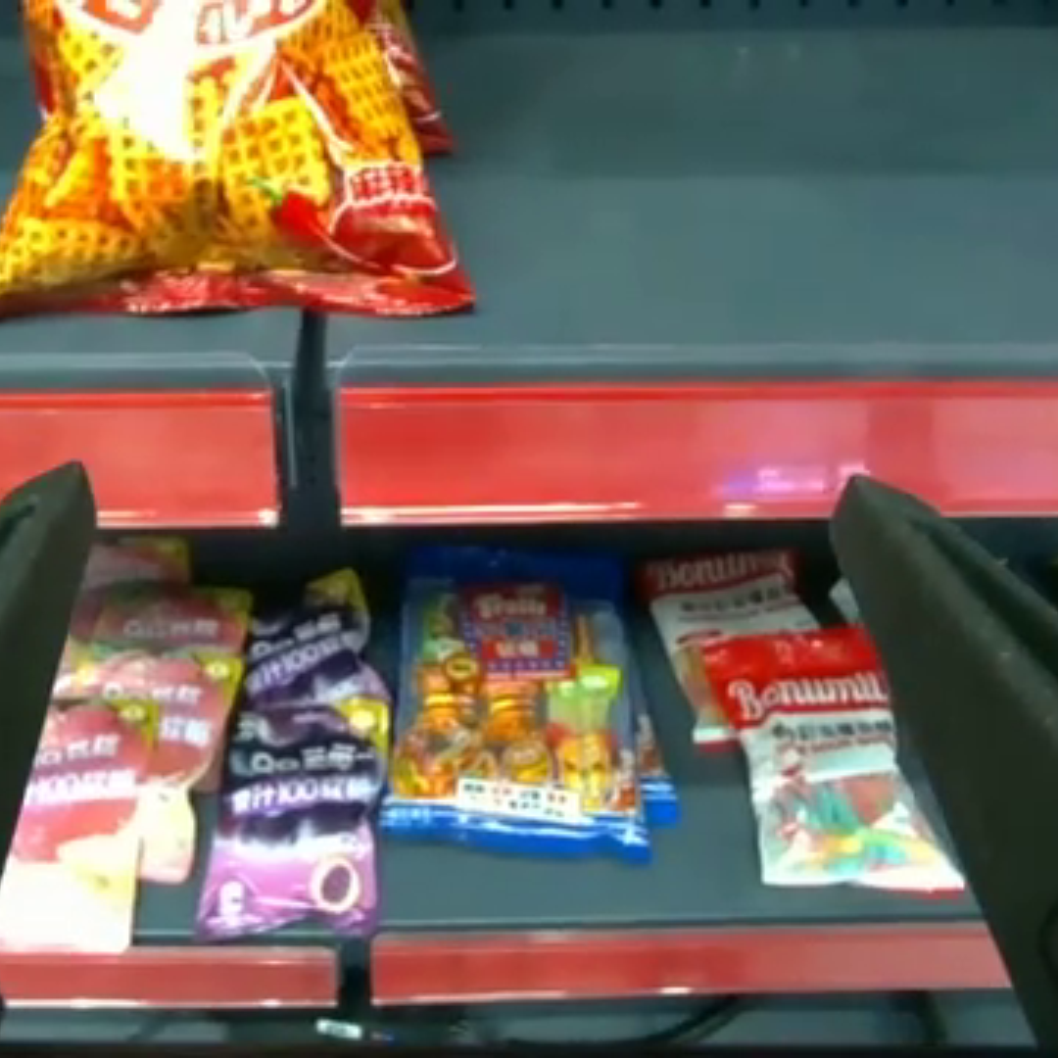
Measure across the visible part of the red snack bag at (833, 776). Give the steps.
Physical size ≈ 13.9 cm
Endpoints: (794, 633), (862, 882)
Size in the image = √((862 - 794)² + (882 - 633)²) = 258 px
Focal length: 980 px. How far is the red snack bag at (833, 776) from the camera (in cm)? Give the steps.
Distance from the camera = focal length · physical size / size in the image = 980 · 13.9 / 258 = 52.8 cm
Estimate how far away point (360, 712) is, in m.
0.544
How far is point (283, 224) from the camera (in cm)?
24.0
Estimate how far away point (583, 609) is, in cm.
57.5
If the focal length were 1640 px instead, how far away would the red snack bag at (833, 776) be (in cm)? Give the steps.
Distance from the camera = focal length · physical size / size in the image = 1640 · 13.9 / 258 = 88.4 cm
